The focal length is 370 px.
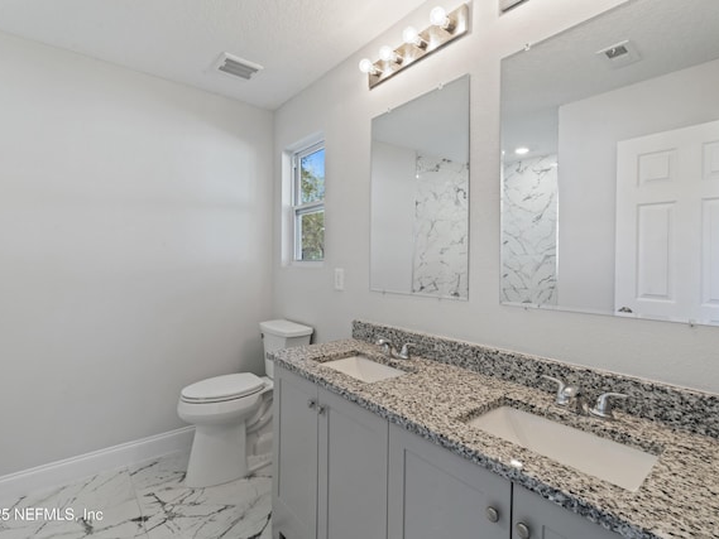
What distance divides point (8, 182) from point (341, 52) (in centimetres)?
187

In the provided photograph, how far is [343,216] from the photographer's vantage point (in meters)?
2.14

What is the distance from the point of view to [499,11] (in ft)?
4.43

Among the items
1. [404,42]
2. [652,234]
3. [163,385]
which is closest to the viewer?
[652,234]

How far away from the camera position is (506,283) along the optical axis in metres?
1.34

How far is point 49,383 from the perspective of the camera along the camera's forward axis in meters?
2.05

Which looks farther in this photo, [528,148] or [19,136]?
[19,136]

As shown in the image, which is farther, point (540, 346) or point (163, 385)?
point (163, 385)

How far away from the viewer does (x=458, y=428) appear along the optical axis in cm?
91

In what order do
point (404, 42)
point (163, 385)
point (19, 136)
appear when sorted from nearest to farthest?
point (404, 42)
point (19, 136)
point (163, 385)

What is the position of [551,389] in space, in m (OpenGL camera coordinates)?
(0.62, -0.38, -1.16)

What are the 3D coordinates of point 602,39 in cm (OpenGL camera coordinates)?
(75, 70, -111)

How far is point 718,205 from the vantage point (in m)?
0.89

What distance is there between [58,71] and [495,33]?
2278 millimetres

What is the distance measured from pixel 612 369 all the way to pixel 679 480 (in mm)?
414

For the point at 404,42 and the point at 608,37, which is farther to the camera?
the point at 404,42

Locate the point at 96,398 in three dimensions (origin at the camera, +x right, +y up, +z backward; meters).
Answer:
(-1.53, -0.75, -2.18)

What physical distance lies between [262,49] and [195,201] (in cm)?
105

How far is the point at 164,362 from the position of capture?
2396 mm

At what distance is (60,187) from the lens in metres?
2.06

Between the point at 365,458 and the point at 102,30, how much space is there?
236 centimetres

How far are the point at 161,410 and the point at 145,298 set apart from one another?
73cm

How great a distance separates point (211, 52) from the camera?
6.76 ft
